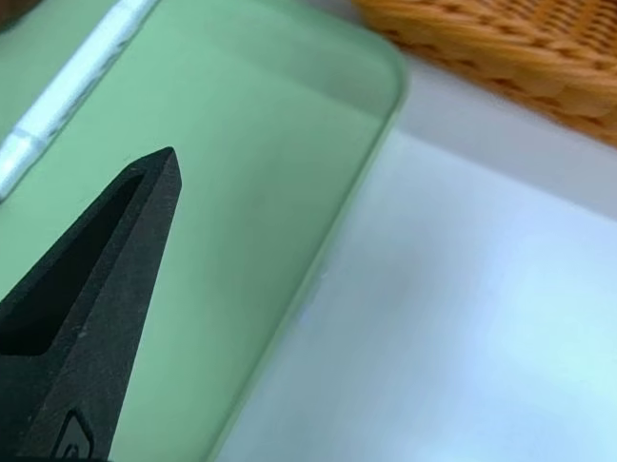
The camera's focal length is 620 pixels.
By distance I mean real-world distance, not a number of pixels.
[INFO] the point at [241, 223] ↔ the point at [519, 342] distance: 14.5 cm.
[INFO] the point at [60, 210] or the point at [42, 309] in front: The point at [42, 309].
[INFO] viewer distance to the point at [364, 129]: 32.3 cm.
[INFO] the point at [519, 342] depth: 28.6 cm.
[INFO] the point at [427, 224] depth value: 30.7 cm.
